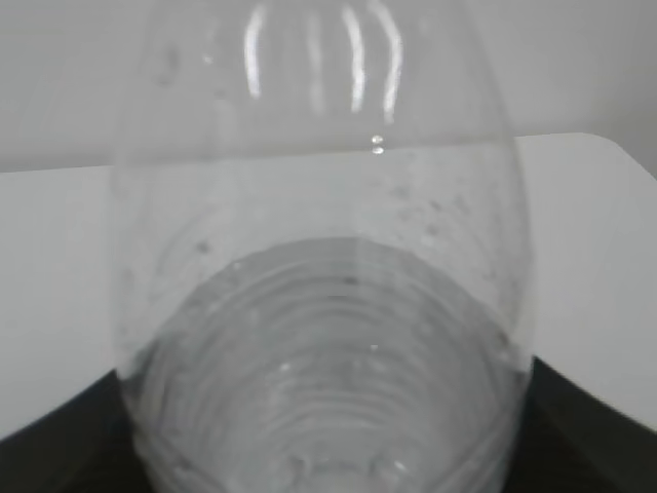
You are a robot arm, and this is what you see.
Where along the depth axis is the spot at pixel (630, 117), counting from the camera in cm? Round it.
Answer: 44 cm
Give me the depth of the spot at pixel (1, 382). (Unit: cm) Round it.
Answer: 25 cm
between the spot at pixel (125, 454) and the spot at pixel (421, 89) which is further from camera
Answer: The spot at pixel (421, 89)
How far does the camera sit from the spot at pixel (525, 156) in cm? Round it.
Answer: 40 cm
the camera and the spot at pixel (536, 185) more than 70 cm apart? Yes or no?
Answer: No
Can you measure the spot at pixel (536, 185) to the spot at pixel (1, 382) in cm? Round it.
Answer: 35 cm
